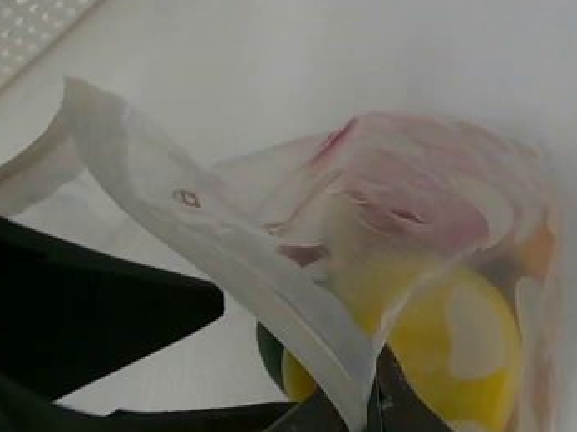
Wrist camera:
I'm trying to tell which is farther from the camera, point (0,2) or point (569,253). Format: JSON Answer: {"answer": "point (0,2)"}
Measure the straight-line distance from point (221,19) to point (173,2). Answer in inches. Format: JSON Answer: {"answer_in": 1.5}
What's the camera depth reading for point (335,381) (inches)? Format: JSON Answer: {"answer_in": 4.4}
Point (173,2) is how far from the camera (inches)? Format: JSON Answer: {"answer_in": 17.0}
